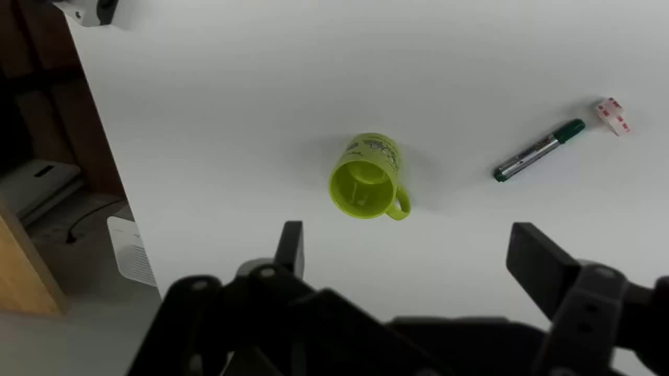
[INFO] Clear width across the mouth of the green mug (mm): 83
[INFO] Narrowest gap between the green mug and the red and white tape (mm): 229
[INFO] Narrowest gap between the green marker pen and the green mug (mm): 118
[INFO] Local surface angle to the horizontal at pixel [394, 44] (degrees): 0
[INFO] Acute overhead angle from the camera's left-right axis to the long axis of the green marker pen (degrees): 45
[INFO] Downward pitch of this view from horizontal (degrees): 58
